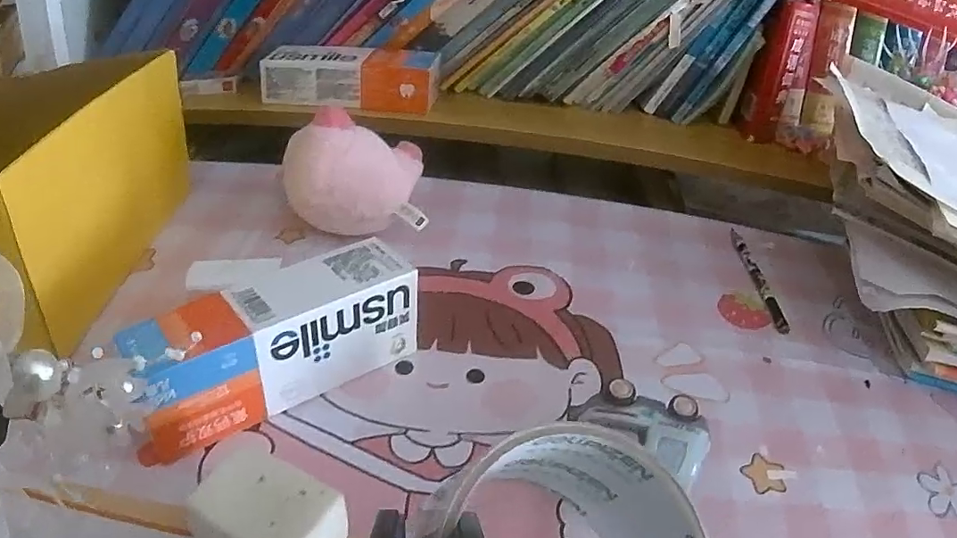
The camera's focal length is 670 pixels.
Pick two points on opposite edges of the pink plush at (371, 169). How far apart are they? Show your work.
Physical size ≈ 9.4 cm
Opposite edges: (281, 177), (423, 166)
Size in the image = √((423 - 281)² + (177 - 166)²) = 142 px
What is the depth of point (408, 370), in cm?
34.6
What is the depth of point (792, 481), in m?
0.294
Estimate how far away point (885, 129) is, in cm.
34.0
